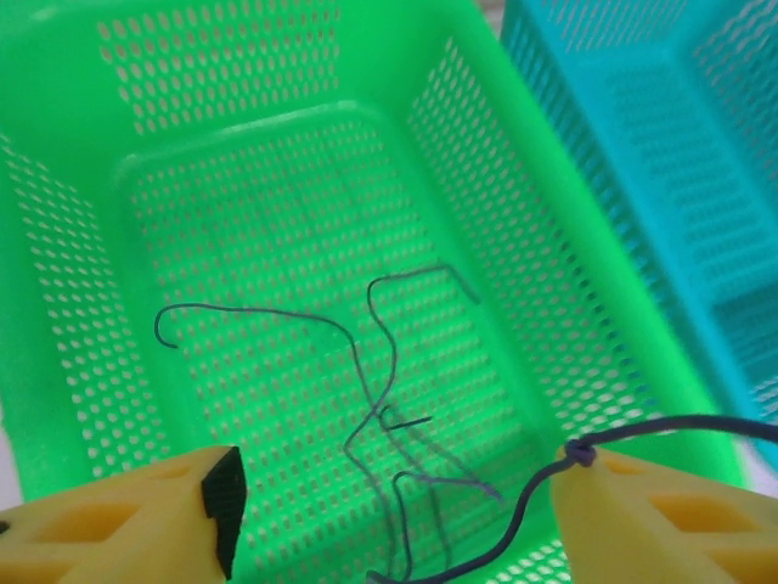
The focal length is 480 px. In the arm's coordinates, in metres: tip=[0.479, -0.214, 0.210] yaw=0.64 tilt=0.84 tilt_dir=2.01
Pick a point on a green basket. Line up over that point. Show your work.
Green basket: pixel (73, 365)
Going straight down, the gripper lands at: (329, 475)
Offset right in the image ~ -0.108 m
Offset up in the image ~ 0.041 m
Image right, in the arm's axes = (cos(yaw), sin(yaw)) = (cos(0.64), sin(0.64)) = (0.802, 0.597)
Image up, in the arm's axes = (-sin(yaw), cos(yaw)) = (-0.597, 0.802)
Move = offset right * image right + offset up * image up = -0.108 * (0.802, 0.597) + 0.041 * (-0.597, 0.802) = (-0.111, -0.032) m
Goal = tip + move = (0.479, -0.214) + (-0.111, -0.032) = (0.368, -0.246) m
Distance to move = sqrt((-0.111)**2 + (-0.032)**2) = 0.116 m
Lined up before the move (within 0.02 m)? 0.116 >= 0.02, so no
